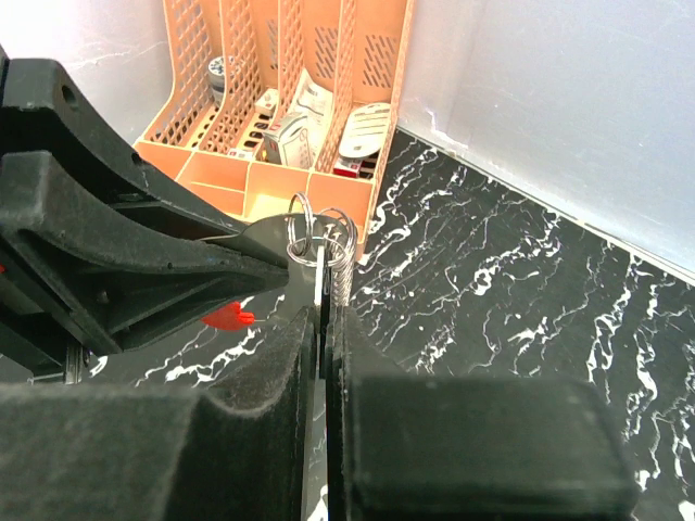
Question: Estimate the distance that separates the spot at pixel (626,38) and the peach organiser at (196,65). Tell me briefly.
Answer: Best guess: 586 millimetres.

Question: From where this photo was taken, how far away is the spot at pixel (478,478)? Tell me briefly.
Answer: Roughly 30 millimetres.

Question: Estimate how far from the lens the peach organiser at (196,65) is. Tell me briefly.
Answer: About 663 millimetres.

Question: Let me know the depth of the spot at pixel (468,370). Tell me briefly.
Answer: Approximately 494 millimetres.

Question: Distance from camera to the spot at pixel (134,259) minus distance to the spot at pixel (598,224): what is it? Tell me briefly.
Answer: -486 millimetres, approximately.

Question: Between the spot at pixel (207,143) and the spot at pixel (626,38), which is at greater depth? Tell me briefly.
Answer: The spot at pixel (207,143), it's more distant.

